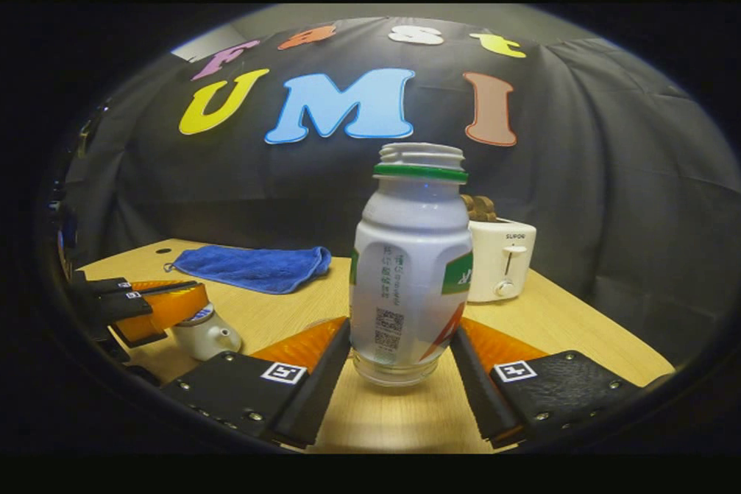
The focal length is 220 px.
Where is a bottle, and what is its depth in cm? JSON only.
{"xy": [410, 257], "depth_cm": 8.7}
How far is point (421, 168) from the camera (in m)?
0.083
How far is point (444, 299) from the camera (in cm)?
9.6
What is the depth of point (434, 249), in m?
0.087
